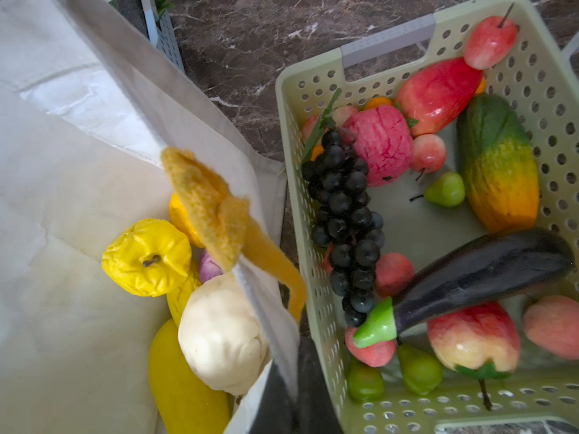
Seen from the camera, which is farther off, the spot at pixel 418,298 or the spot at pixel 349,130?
The spot at pixel 349,130.
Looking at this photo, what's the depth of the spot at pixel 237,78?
355 mm.
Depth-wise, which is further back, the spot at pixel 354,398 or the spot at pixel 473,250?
The spot at pixel 354,398.
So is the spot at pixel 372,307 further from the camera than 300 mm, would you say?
No.
